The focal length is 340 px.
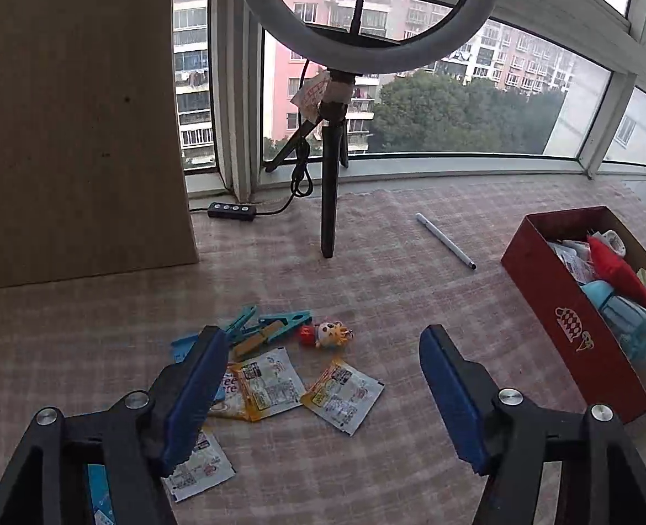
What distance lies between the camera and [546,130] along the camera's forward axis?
24.69 inches

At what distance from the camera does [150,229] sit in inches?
13.98

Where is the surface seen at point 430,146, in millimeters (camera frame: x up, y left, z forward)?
(216, -204, 590)

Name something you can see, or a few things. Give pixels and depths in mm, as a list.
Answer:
- tabletop (358,499): 238 mm

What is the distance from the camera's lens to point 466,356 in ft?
1.13

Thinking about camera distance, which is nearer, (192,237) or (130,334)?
(130,334)

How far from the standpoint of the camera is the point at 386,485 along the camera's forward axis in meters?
0.25

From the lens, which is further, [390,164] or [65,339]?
[390,164]

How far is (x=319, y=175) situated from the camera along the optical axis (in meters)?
0.53

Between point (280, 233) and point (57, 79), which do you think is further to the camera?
point (280, 233)

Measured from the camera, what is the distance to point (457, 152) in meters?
0.62

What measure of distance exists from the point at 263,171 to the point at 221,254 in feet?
0.54

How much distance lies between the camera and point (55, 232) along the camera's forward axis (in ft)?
1.03

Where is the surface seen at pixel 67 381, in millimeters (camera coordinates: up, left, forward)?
(-132, 270, 268)

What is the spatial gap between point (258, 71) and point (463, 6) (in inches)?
10.18

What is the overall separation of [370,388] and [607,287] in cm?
30.0

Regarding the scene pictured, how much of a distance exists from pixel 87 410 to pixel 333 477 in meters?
0.24

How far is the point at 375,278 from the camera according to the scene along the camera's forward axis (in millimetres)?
411
